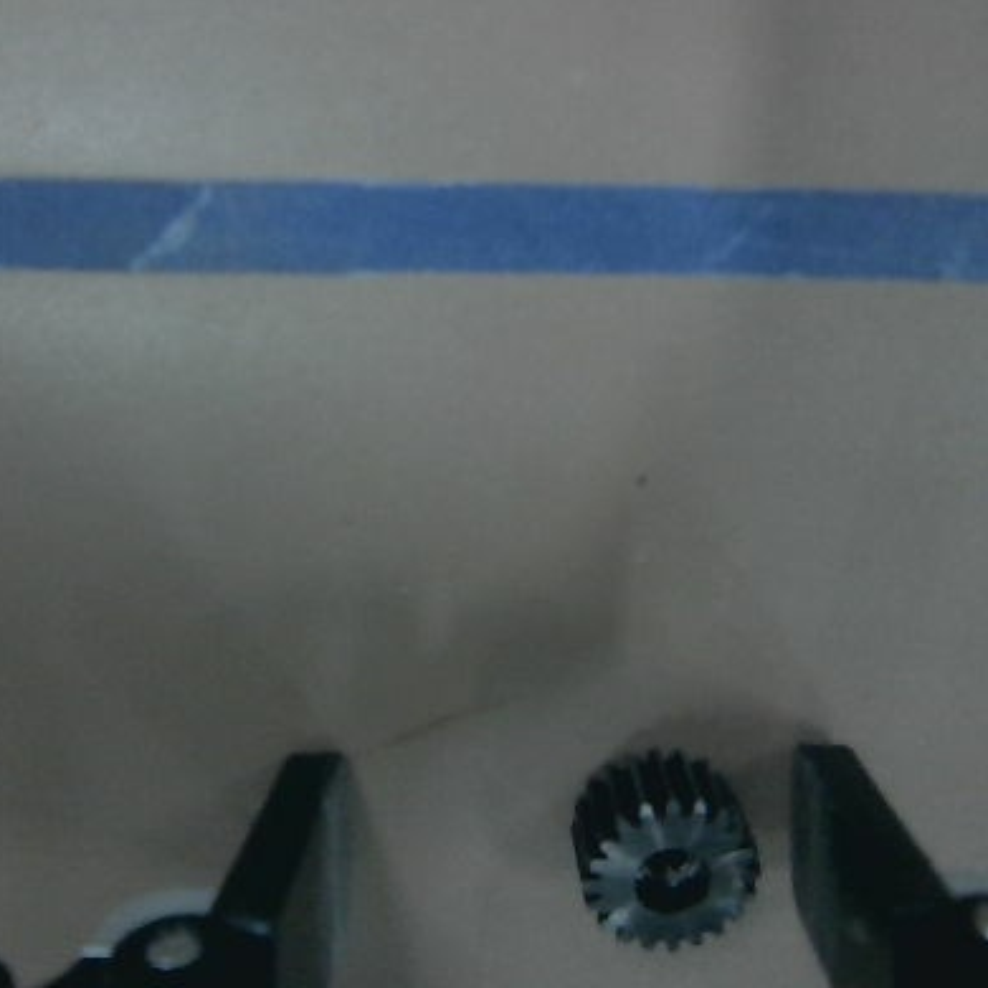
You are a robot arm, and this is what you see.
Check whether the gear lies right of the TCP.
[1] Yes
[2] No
[1]
